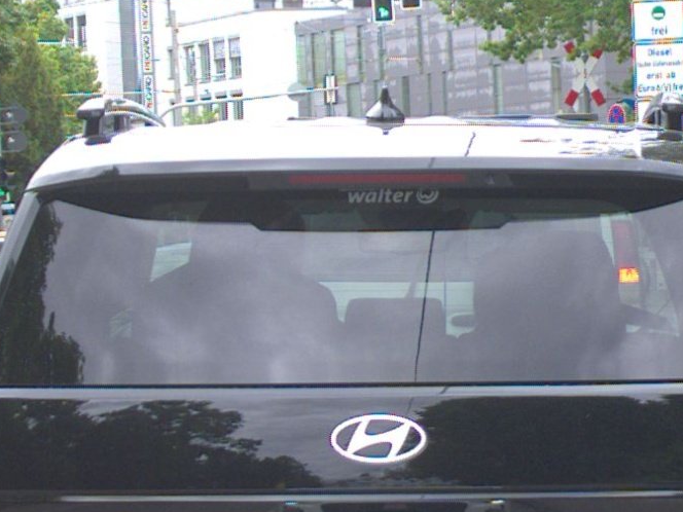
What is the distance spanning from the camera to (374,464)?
6323 mm

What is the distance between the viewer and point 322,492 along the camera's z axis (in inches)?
241

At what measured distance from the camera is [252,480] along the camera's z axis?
615 cm

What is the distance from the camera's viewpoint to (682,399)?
6.10 m

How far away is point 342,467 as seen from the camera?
5951 millimetres

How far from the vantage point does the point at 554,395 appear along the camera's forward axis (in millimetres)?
6151

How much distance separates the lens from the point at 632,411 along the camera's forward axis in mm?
6107

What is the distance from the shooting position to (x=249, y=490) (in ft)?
20.1
